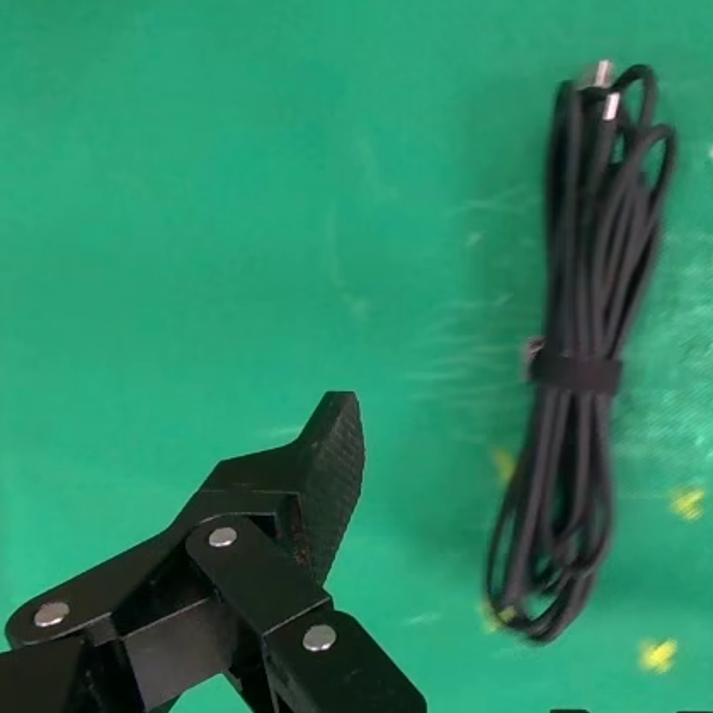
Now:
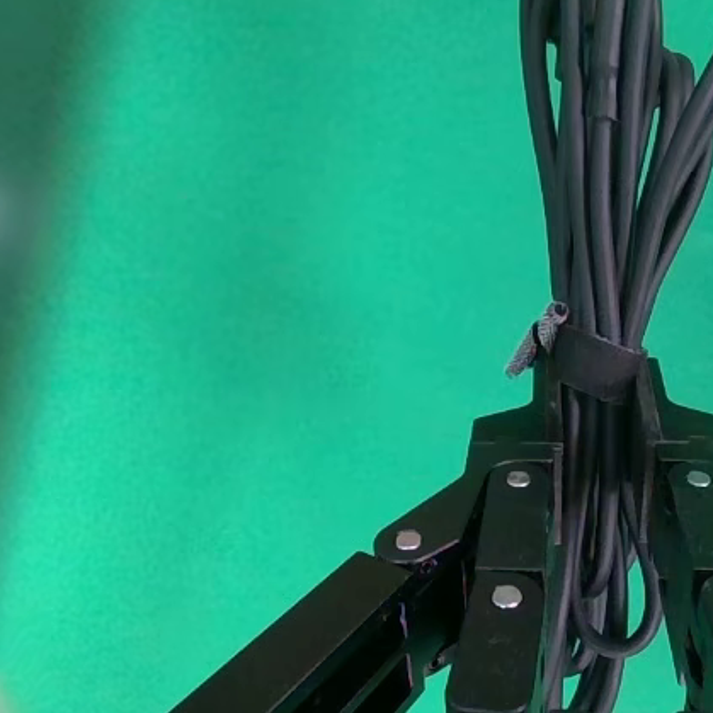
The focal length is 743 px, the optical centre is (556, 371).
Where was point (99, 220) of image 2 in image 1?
out of view
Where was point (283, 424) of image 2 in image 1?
[108, 535]
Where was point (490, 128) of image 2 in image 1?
[205, 248]
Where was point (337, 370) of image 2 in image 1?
[139, 479]
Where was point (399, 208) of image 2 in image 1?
[150, 331]
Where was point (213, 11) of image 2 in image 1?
out of view
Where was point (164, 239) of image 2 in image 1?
out of view
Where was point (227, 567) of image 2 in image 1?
hidden
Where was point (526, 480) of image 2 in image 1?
on the gripper
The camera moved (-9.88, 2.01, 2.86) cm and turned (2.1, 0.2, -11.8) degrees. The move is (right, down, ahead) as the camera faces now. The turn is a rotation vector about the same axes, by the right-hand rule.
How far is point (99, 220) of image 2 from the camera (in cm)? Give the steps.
Match in image 1: out of view, so can't triangulate
Depth by eye ≈ 28.3 cm
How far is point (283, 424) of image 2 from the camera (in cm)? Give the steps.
Match in image 1: (108, 535)
Lens distortion: small
Corrected for the turn = (108, 535) rotated by (-2.1, -0.2, 11.8) degrees = (74, 467)
Parallax in x = 74 − 283 = -209 px
Pixels from centre = 74 − 556 = -482 px
Depth = (focal length × move right − pixels from centre × move ahead) / parallax = (743 × (-9.88) − (-482) × 2.86) / (-209) = (-7340.84 − (-1378.52)) / (-209) = -5962.32 / (-209) = 28.5 cm
